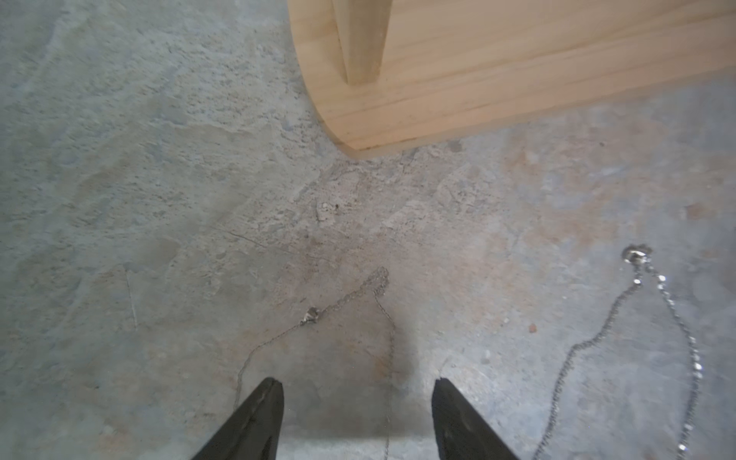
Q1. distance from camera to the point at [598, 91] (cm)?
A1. 9.9 cm

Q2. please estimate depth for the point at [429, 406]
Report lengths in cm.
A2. 10.6 cm

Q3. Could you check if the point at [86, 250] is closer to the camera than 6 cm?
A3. no

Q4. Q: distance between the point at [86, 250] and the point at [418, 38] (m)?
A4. 0.155 m

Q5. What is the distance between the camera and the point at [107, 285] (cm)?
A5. 10.4 cm

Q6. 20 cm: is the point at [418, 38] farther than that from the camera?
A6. no

